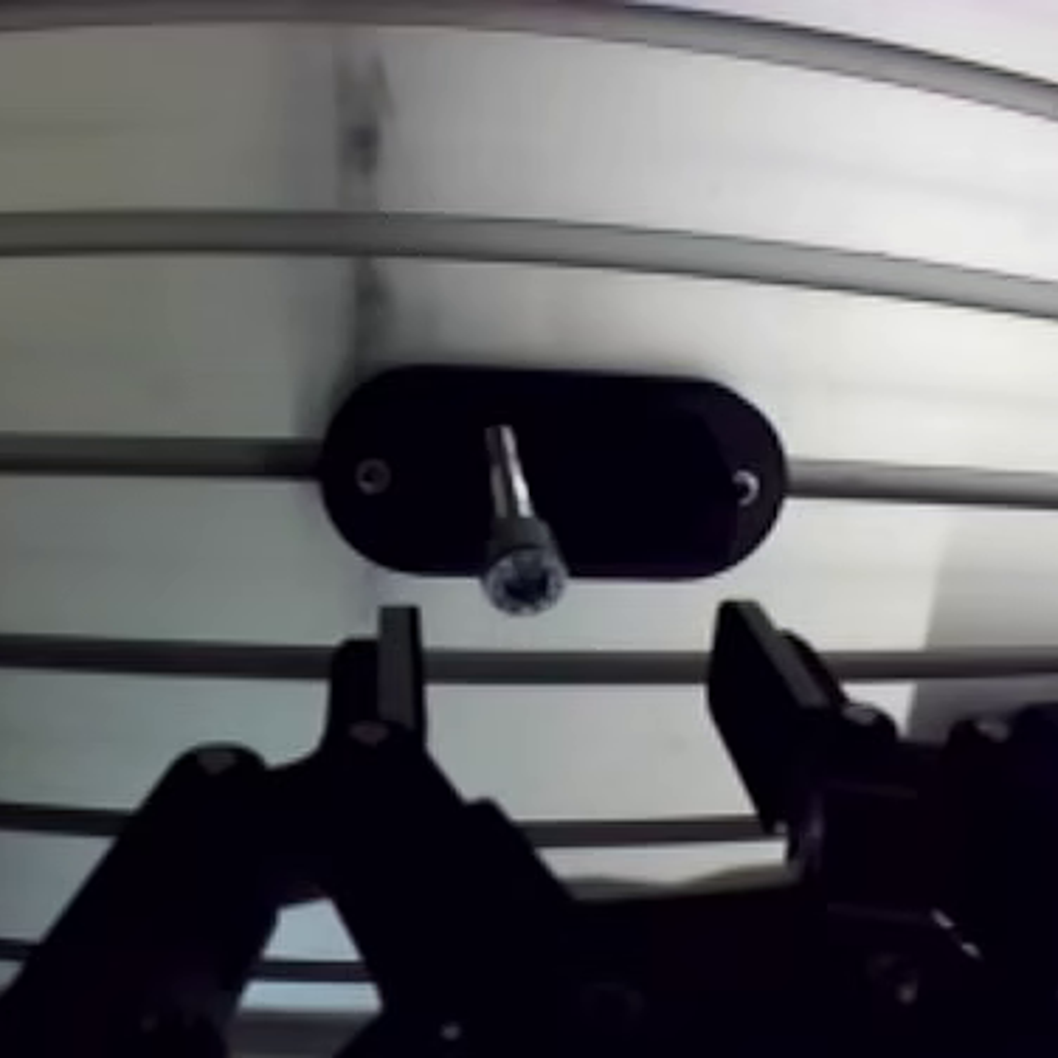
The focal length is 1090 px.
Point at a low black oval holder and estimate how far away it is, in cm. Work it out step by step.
Pixel: (648, 454)
Edge pixels: (319, 468), (786, 478)
Size in the image = sqrt((786 - 319)^2 + (478 - 468)^2) = 467 px
Actual size ≈ 10.4 cm
Distance from the camera = focal length * actual size / size in the image = 1090 * 10.4 / 467 = 24.3 cm
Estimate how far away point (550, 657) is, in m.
0.262
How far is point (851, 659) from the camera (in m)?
0.266
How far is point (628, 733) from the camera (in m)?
0.263
